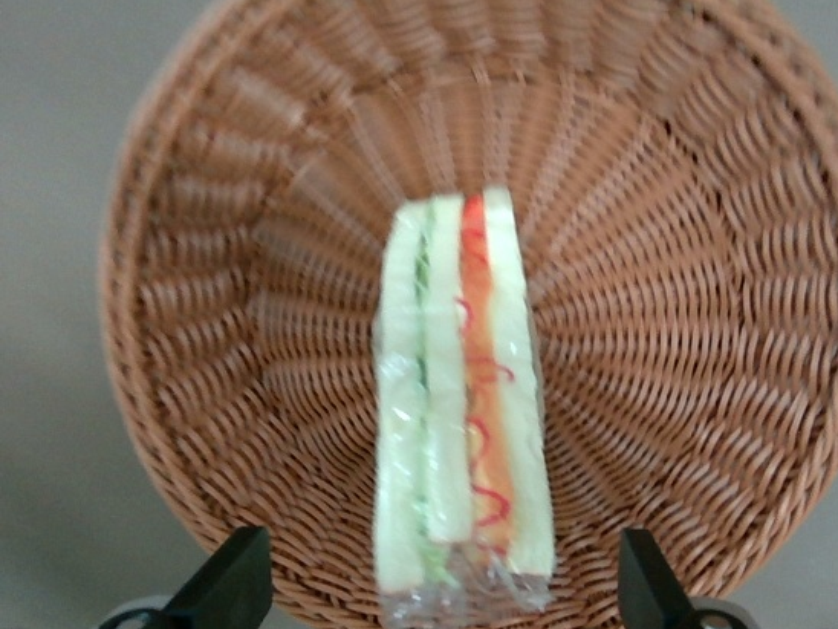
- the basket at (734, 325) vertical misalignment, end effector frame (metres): 0.045 up
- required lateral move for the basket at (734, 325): right
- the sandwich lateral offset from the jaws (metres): 0.002 right
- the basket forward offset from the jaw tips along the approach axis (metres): 0.106
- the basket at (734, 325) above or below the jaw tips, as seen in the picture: above
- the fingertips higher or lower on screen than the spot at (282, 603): higher
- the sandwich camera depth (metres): 0.176
